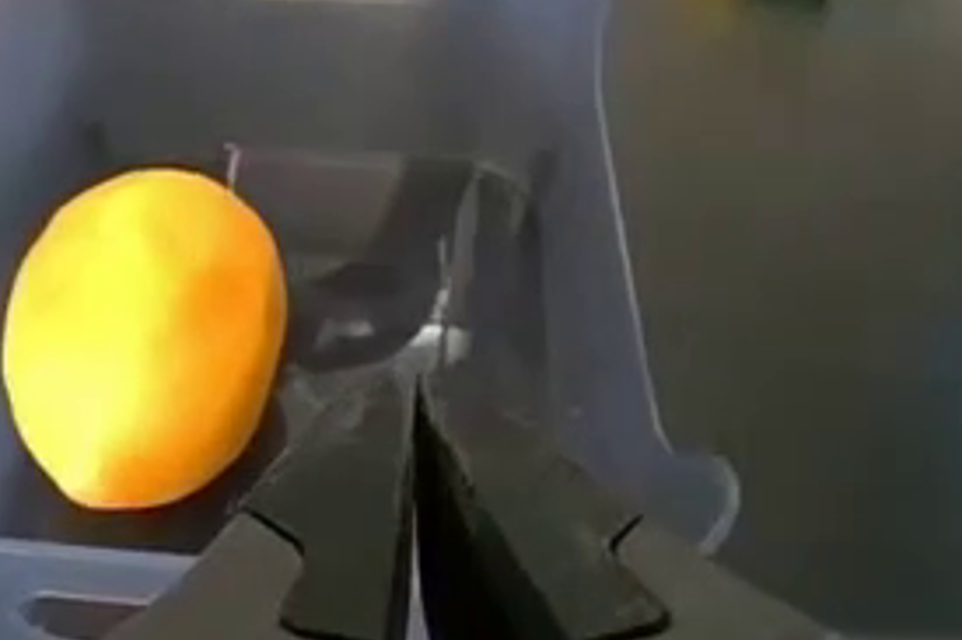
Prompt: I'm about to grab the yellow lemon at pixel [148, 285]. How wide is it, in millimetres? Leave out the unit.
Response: 53

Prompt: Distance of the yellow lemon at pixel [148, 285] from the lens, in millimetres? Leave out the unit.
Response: 210

